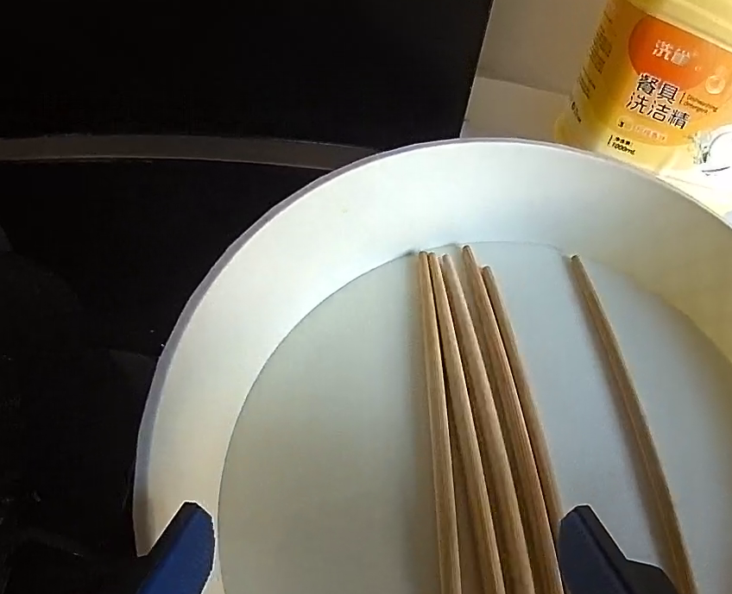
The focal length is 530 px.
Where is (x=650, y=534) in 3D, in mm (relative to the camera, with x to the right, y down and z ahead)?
(113, 90, 171)

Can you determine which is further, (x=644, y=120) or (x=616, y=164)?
(x=644, y=120)

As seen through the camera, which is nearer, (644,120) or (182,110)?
(644,120)

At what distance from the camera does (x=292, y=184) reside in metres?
0.31

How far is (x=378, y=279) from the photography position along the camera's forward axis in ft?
0.77

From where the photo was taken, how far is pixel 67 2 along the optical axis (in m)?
0.24

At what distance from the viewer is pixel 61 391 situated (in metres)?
0.17

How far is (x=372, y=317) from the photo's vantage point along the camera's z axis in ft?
0.73

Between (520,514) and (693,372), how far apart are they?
0.399 feet

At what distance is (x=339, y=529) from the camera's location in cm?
16.8

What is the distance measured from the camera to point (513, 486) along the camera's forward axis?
0.582ft

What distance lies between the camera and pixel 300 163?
31.9cm

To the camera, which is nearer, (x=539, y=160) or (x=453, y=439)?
(x=453, y=439)

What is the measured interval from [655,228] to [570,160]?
55mm

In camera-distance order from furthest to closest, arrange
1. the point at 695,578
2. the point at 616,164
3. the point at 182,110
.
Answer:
the point at 182,110, the point at 616,164, the point at 695,578

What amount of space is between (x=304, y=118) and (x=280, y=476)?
0.21 m

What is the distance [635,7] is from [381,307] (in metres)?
0.20

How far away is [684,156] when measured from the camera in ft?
0.87

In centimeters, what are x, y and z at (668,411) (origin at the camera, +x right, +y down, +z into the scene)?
(13.6, 4.8, 20.7)

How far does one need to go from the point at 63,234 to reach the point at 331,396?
0.20m

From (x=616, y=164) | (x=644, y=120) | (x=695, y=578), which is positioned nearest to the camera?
(x=695, y=578)

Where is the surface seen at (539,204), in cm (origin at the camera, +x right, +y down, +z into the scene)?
(8.1, -4.5, 23.7)

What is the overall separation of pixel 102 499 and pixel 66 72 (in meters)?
0.27
